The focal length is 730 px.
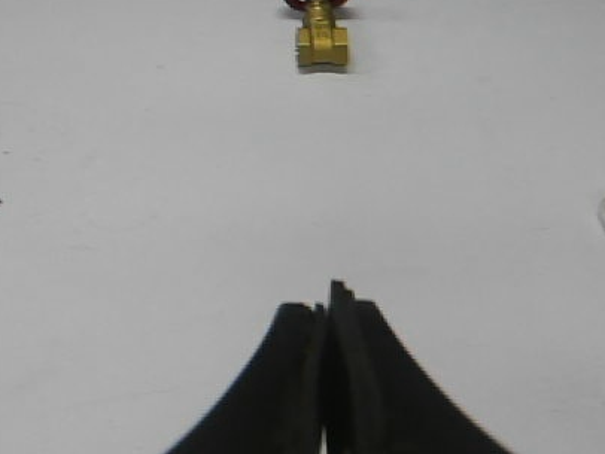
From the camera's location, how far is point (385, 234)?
1.309 ft

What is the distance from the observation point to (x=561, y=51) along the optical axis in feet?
1.637

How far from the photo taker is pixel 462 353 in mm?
356

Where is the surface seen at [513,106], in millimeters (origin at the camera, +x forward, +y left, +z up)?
(465, -136, 78)

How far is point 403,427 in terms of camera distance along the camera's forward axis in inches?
3.22

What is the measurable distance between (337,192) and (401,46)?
14.2 centimetres

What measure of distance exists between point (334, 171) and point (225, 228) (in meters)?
0.074

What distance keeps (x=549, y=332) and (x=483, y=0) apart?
27.9 centimetres

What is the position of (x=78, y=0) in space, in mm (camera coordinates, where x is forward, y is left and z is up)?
(520, 160, 162)

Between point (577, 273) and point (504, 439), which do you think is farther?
point (577, 273)

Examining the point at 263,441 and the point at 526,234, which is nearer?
the point at 263,441

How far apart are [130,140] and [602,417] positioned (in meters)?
0.294

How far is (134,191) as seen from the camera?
0.414m

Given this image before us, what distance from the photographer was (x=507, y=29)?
20.19 inches

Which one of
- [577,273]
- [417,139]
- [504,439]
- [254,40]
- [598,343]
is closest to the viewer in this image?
[504,439]

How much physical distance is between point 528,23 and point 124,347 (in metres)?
0.360

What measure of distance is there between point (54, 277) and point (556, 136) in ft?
0.995

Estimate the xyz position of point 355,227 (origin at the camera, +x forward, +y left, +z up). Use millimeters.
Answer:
(401, -29, 0)

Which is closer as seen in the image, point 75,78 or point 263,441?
point 263,441

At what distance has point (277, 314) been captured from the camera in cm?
12.0

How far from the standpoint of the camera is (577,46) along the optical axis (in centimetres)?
50.3

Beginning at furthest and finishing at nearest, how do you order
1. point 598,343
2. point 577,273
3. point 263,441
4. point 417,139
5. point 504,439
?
1. point 417,139
2. point 577,273
3. point 598,343
4. point 504,439
5. point 263,441

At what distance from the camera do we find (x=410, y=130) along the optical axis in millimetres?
449
